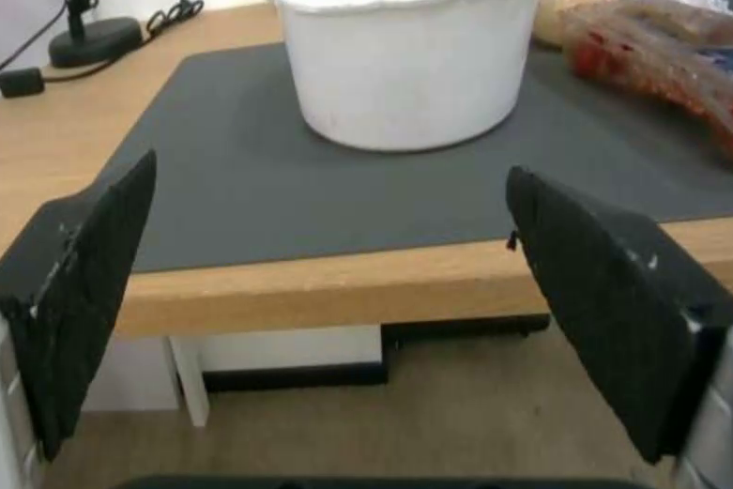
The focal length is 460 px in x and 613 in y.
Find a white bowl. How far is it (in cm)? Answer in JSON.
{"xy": [408, 31], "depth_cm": 31.5}
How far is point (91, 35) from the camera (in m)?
0.747
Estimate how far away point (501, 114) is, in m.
0.369
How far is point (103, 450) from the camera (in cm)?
118.4
